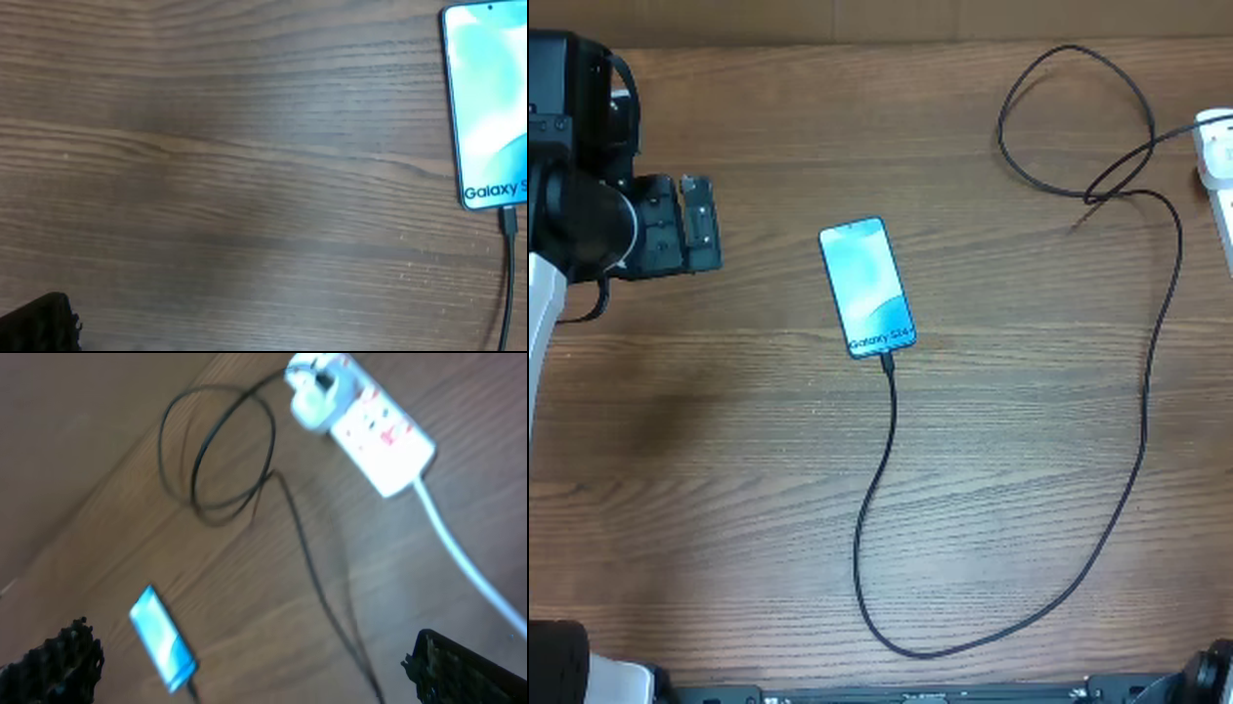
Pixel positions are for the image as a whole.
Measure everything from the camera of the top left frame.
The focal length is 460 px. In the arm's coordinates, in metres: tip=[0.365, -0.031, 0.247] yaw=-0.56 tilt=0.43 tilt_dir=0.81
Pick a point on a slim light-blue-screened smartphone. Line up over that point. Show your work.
Slim light-blue-screened smartphone: at (498, 102)
Where the gripper would land: (264, 190)
Error right in the image ≈ 0.178 m
Error up in the image ≈ 0.069 m
Image right, in the arm's axes = (cos(yaw), sin(yaw)) = (cos(-0.56), sin(-0.56)) = (0.847, -0.531)
Image up, in the arm's axes = (-sin(yaw), cos(yaw)) = (0.531, 0.847)
Move = error right * image right + error up * image up = 0.178 * (0.847, -0.531) + 0.069 * (0.531, 0.847) = (0.187, -0.036) m
Target = tip + move = (0.365, -0.031) + (0.187, -0.036) = (0.552, -0.067) m
Length of the move = sqrt(0.187^2 + (-0.036)^2) = 0.190 m
Lined up to begin with (within 0.02 m)? 0.190 >= 0.02, so no
